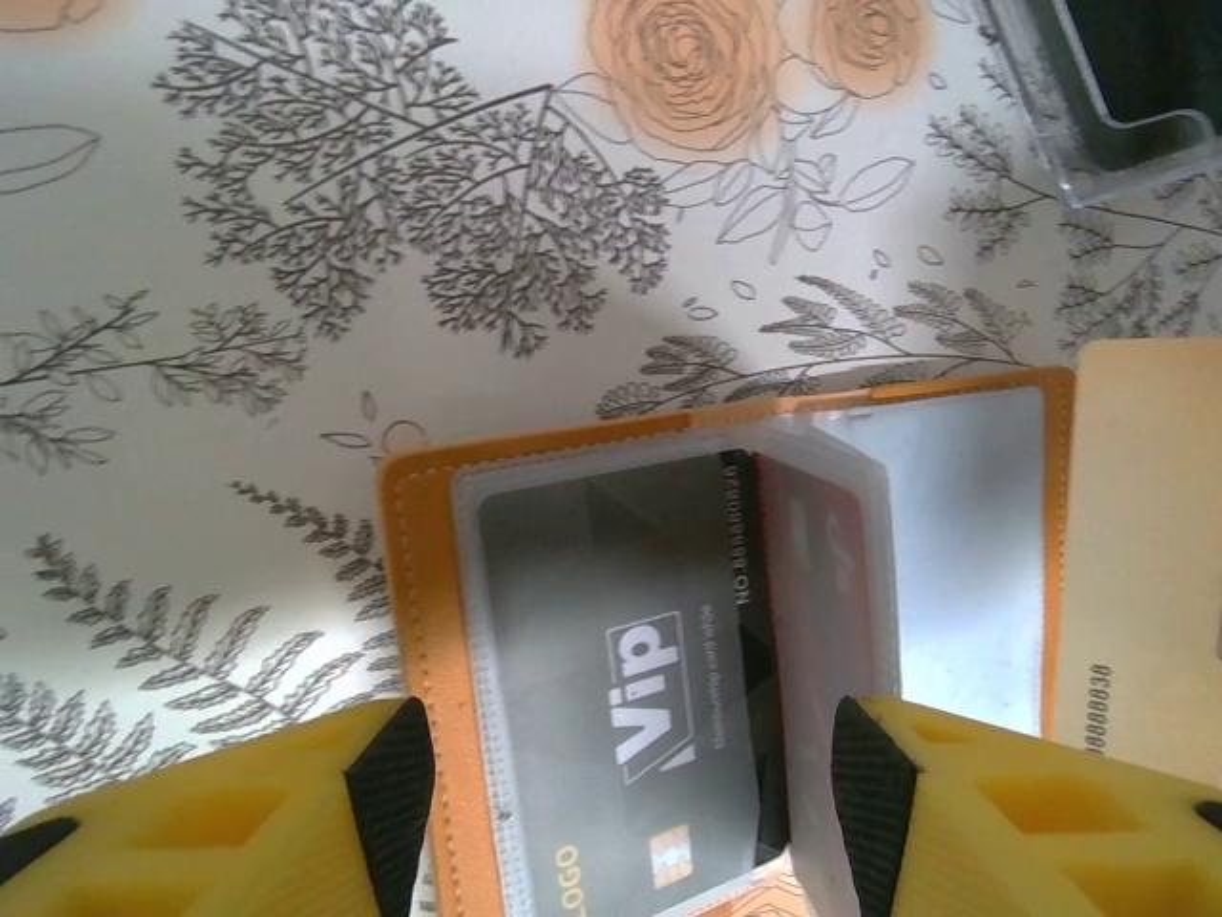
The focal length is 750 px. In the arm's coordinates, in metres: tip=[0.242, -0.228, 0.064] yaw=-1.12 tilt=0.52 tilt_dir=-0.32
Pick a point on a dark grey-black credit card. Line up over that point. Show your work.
Dark grey-black credit card: at (617, 574)
Going straight down, the gripper lands at: (545, 636)
Offset right in the picture ~ 0.014 m
Offset up in the picture ~ 0.010 m
Picture right, in the arm's axes = (cos(yaw), sin(yaw)) = (cos(-1.12), sin(-1.12)) = (0.436, -0.900)
Picture up, in the arm's axes = (-sin(yaw), cos(yaw)) = (0.900, 0.436)
Move = offset right * picture right + offset up * picture up = 0.014 * (0.436, -0.900) + 0.010 * (0.900, 0.436) = (0.015, -0.008) m
New position = tip + move = (0.242, -0.228) + (0.015, -0.008) = (0.257, -0.236) m
Length of the move = sqrt(0.015**2 + (-0.008)**2) = 0.017 m
Lined up already (within 0.02 m)? 0.017 < 0.02, so yes
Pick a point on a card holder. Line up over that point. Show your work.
Card holder: at (940, 463)
Going straight down, the gripper lands at: (545, 636)
Offset right in the picture ~ 0.087 m
Offset up in the picture ~ 0.027 m
Picture right, in the arm's axes = (cos(yaw), sin(yaw)) = (cos(-1.12), sin(-1.12)) = (0.436, -0.900)
Picture up, in the arm's axes = (-sin(yaw), cos(yaw)) = (0.900, 0.436)
Move = offset right * picture right + offset up * picture up = 0.087 * (0.436, -0.900) + 0.027 * (0.900, 0.436) = (0.062, -0.067) m
New position = tip + move = (0.242, -0.228) + (0.062, -0.067) = (0.304, -0.295) m
Length of the move = sqrt(0.062**2 + (-0.067)**2) = 0.091 m
Lined up already (within 0.02 m)? 0.091 >= 0.02, so no
